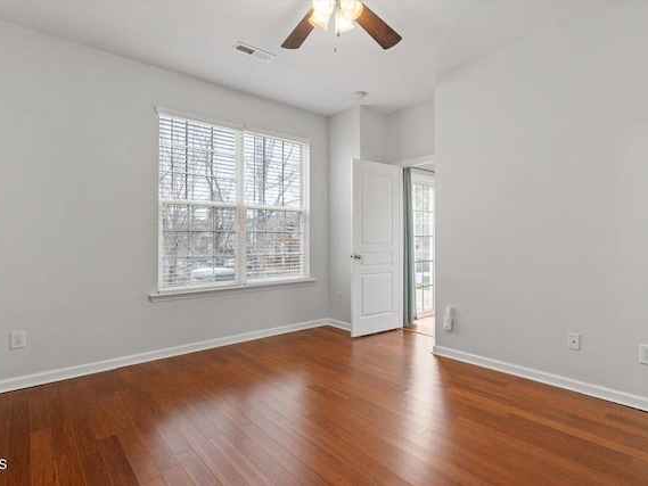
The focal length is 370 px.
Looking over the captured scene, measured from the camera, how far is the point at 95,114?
3.25 m

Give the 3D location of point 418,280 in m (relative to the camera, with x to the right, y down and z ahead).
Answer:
(1.43, 0.57, 5.57)

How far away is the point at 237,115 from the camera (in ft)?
13.6

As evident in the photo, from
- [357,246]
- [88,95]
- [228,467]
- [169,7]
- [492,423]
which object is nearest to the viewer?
[228,467]

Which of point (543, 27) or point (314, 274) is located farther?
point (314, 274)

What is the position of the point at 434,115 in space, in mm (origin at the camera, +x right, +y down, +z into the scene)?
(1202, -1384, 4000)

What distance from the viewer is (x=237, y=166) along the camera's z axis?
13.5ft

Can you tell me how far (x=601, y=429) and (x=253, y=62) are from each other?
3852mm

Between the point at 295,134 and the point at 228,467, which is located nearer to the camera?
the point at 228,467

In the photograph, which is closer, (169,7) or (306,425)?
(306,425)

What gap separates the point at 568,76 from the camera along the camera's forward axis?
2782 mm

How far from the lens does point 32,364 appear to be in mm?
2942

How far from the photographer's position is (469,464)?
1.82 metres

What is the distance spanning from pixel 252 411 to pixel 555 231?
2.60m

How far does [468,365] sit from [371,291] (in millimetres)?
1436

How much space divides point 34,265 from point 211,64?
7.53 feet

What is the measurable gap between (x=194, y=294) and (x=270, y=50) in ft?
7.92

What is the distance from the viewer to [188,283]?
3786 millimetres

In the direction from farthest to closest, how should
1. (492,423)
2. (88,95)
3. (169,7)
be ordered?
(88,95) → (169,7) → (492,423)

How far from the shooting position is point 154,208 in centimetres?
356

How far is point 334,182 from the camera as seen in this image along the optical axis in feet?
16.1

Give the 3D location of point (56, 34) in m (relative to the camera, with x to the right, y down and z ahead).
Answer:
(-2.16, -1.68, 3.05)

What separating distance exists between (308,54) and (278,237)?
2064 mm
